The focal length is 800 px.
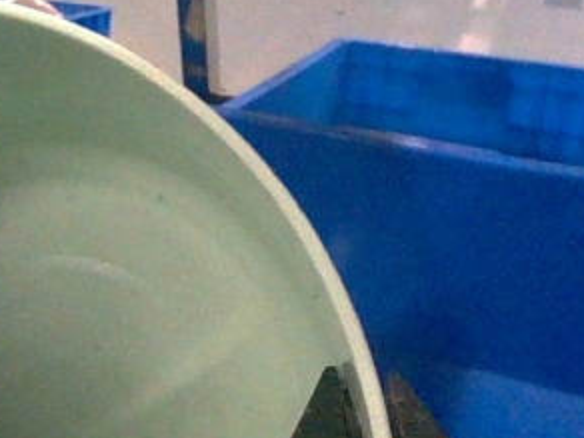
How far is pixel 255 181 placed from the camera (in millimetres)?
86

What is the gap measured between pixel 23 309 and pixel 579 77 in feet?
2.952

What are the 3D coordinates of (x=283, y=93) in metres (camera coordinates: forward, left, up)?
(0.764, 0.009, 0.120)

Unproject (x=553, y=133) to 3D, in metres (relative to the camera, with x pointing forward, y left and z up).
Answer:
(0.948, -0.308, 0.101)

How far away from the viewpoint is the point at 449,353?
606 millimetres

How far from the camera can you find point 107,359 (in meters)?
0.129

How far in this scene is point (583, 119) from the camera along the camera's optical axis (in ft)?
3.063

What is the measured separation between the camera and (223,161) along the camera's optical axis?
0.091m

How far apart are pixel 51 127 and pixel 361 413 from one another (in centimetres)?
6.1

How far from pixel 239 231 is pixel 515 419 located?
19.53 inches

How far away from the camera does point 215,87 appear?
1.067 metres

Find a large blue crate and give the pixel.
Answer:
(517,315)

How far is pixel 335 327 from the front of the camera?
0.091 m

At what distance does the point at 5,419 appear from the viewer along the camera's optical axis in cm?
13.4
